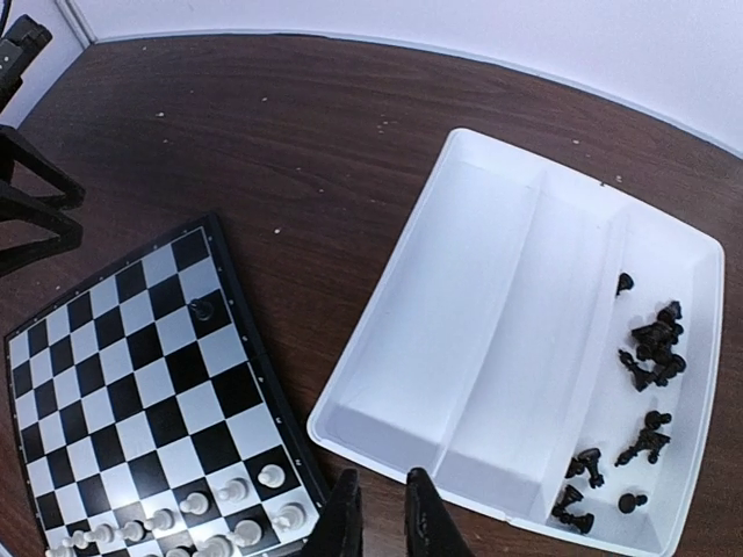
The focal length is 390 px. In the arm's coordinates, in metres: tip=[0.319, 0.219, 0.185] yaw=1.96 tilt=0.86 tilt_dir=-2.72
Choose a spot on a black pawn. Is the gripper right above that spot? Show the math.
Black pawn: pixel (202, 310)
Where the gripper would land: (395, 467)
Error right in the picture ≈ -0.144 m
Error up in the picture ≈ 0.110 m
Picture right, in the arm's axes = (cos(yaw), sin(yaw)) = (cos(1.96), sin(1.96)) = (-0.379, 0.925)
Picture up, in the arm's axes = (-sin(yaw), cos(yaw)) = (-0.925, -0.379)
Move = error right · picture right + error up · picture up = -0.144 · (-0.379, 0.925) + 0.110 · (-0.925, -0.379) = (-0.047, -0.175) m
Target = tip + move = (0.319, 0.219) + (-0.047, -0.175) = (0.272, 0.044) m
Distance to move = √((-0.047)² + (-0.175)²) = 0.181 m
Lined up (within 0.02 m)? 0.181 ≥ 0.02, so no
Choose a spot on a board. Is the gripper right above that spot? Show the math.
Board: pixel (148, 405)
Where the gripper would land: (395, 467)
Error right in the picture ≈ -0.185 m
Error up in the picture ≈ 0.034 m
Picture right, in the arm's axes = (cos(yaw), sin(yaw)) = (cos(1.96), sin(1.96)) = (-0.379, 0.925)
Picture up, in the arm's axes = (-sin(yaw), cos(yaw)) = (-0.925, -0.379)
Move = error right · picture right + error up · picture up = -0.185 · (-0.379, 0.925) + 0.034 · (-0.925, -0.379) = (0.039, -0.184) m
Target = tip + move = (0.319, 0.219) + (0.039, -0.184) = (0.358, 0.035) m
Distance to move = √(0.039² + (-0.184)²) = 0.188 m
Lined up (within 0.02 m)? 0.188 ≥ 0.02, so no
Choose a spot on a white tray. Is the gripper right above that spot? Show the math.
White tray: pixel (478, 374)
Where the gripper would land: (395, 467)
Error right in the picture ≈ 0.060 m
Error up in the picture ≈ 0.062 m
Picture right, in the arm's axes = (cos(yaw), sin(yaw)) = (cos(1.96), sin(1.96)) = (-0.379, 0.925)
Picture up, in the arm's axes = (-sin(yaw), cos(yaw)) = (-0.925, -0.379)
Move = error right · picture right + error up · picture up = 0.060 · (-0.379, 0.925) + 0.062 · (-0.925, -0.379) = (-0.080, 0.032) m
Target = tip + move = (0.319, 0.219) + (-0.080, 0.032) = (0.239, 0.251) m
Distance to move = √((-0.080)² + 0.032²) = 0.086 m
Lined up (within 0.02 m)? 0.086 ≥ 0.02, so no
